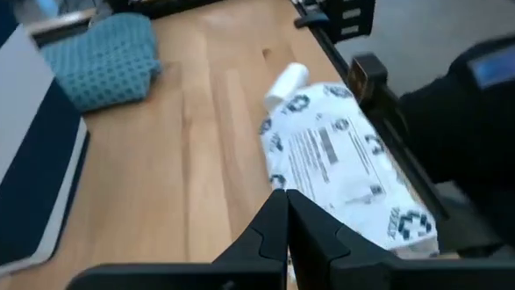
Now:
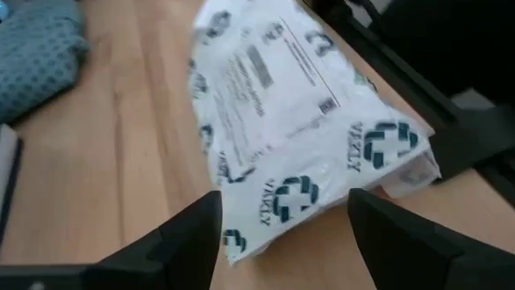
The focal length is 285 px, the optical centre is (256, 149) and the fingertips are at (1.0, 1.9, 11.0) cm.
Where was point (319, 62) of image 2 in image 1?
[373, 158]
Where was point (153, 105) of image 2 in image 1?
[220, 141]
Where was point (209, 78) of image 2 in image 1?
[284, 140]
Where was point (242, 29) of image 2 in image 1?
[317, 114]
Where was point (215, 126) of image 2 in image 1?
[287, 178]
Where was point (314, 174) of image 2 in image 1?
[364, 233]
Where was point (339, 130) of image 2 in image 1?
[384, 209]
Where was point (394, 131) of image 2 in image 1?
[418, 219]
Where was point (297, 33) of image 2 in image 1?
[359, 132]
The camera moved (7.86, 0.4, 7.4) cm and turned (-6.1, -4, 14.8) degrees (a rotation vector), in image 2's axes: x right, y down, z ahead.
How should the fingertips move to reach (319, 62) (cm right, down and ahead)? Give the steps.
Match in image 1: (373, 158)
Lens distortion: small
Without the rotation = (373, 158) rotated by (6.1, 4, -14.8) degrees = (392, 94)
Parallax in x = 392 - 319 = 73 px
Pixels from centre = 392 - 256 = 136 px
Depth = (focal length × move right - pixels from centre × move ahead) / parallax = (285 × 7.86 - 136 × 7.4) / 73 = (2240.1 - 1006.4) / 73 = 1233.7 / 73 = 16.9 cm
Right of the camera = (x - centre x) × depth / focal length = (319 - 256) × 16.9 / 285 = 3.7 cm
Down from the camera = (y - centre y) × depth / focal length = (62 - 149) × 16.9 / 285 = -5.2 cm
Offset = (right, down, depth) - fingertips = (3.7, -5.2, 16.9) - (1.0, 1.9, 11.0) = (2.7, -7.1, 5.9) cm
Between the fingers? no
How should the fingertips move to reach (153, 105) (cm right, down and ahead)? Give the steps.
Match in image 1: (220, 141)
Lens distortion: small
Without the rotation = (220, 141) rotated by (6.1, 4, -14.8) degrees = (235, 118)
Parallax in x = 235 - 153 = 82 px
Pixels from centre = 235 - 256 = -21 px
Depth = (focal length × move right - pixels from centre × move ahead) / parallax = (285 × 7.86 - (-21) × 7.4) / 82 = (2240.1 - (-155.4)) / 82 = 2395.5 / 82 = 29.2 cm
Right of the camera = (x - centre x) × depth / focal length = (153 - 256) × 29.2 / 285 = -10.6 cm
Down from the camera = (y - centre y) × depth / focal length = (105 - 149) × 29.2 / 285 = -4.5 cm
Offset = (right, down, depth) - fingertips = (-10.6, -4.5, 29.2) - (1.0, 1.9, 11.0) = (-11.6, -6.4, 18.2) cm
Between the fingers? no
